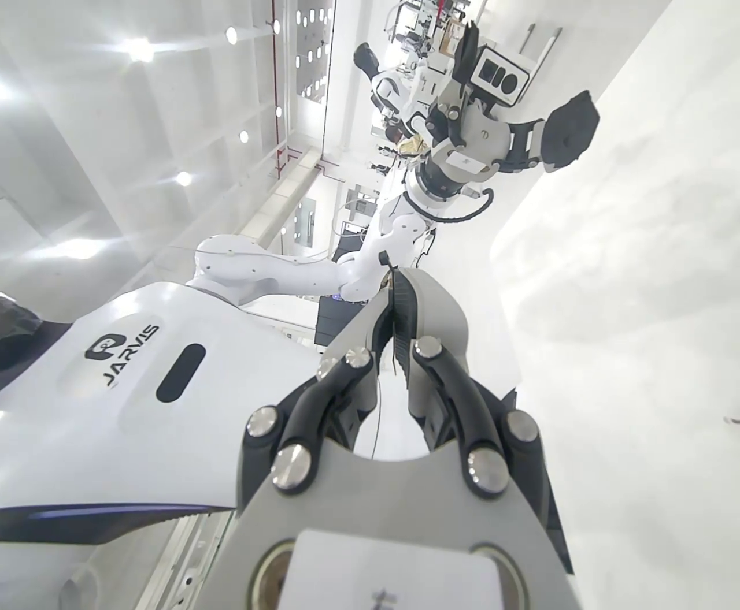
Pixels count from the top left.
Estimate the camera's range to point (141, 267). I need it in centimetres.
432.4 cm
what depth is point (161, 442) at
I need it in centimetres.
28.1 cm
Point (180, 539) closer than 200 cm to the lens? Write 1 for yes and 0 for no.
0
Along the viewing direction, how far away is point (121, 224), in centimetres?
387.5 cm
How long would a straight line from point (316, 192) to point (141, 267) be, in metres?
3.910 m
